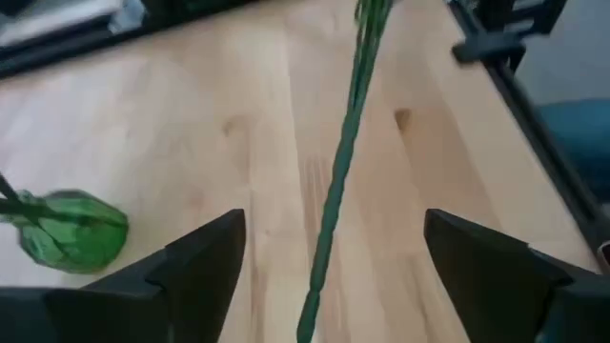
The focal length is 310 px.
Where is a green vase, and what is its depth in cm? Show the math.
Position in the image: (72, 242)
Edges: (51, 267), (73, 190)
Apparent size = √((73 - 51)² + (267 - 190)²) = 80 px
Physical size ≈ 6.4 cm
Depth = focal length × physical size / apparent size = 310 × 6.4 / 80 = 24.8 cm
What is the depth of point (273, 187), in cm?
27.7
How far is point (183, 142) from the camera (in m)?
0.335
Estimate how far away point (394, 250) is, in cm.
22.5
